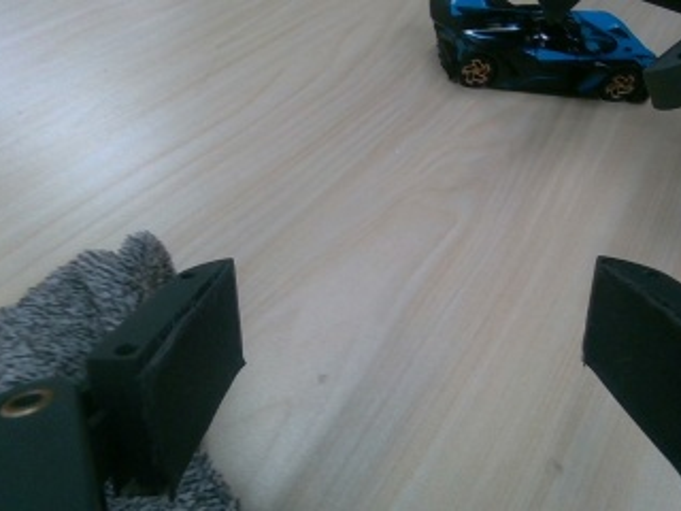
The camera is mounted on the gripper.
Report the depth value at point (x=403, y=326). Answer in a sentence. The distance between the camera and point (x=403, y=326) comes out to 18.5 cm.
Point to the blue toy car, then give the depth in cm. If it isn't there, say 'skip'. (x=539, y=47), 27.0 cm
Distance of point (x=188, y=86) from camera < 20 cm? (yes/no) no
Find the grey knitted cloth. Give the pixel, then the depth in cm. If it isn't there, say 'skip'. (x=43, y=309), 13.4 cm
